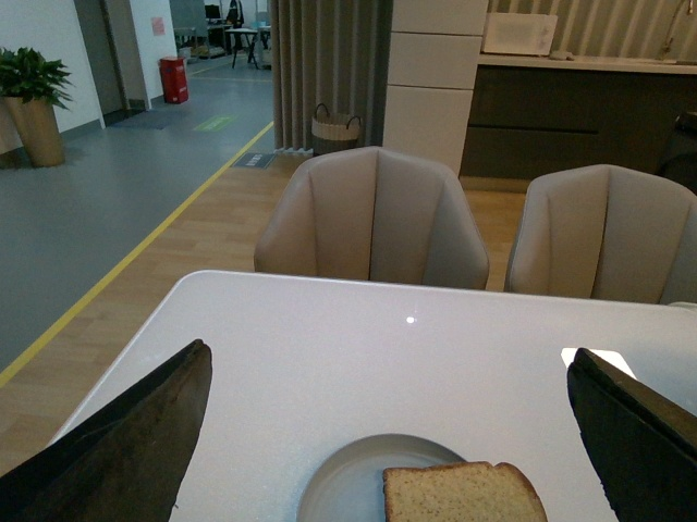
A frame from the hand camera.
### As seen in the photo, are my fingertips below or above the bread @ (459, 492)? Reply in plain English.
The fingertips appear above the bread @ (459, 492) in the photo.

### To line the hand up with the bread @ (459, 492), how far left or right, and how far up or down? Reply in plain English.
Jog 9.7 centimetres right and 32.2 centimetres down.

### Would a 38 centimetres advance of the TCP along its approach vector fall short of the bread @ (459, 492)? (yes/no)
no

